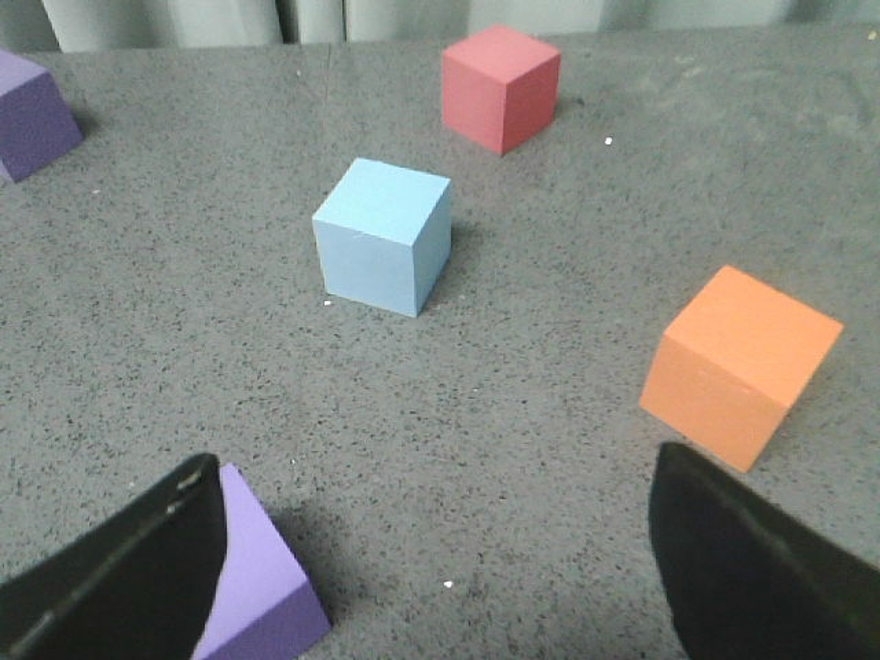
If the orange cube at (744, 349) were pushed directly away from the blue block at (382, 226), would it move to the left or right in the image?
right

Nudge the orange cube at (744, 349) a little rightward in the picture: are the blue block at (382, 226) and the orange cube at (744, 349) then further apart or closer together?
further apart

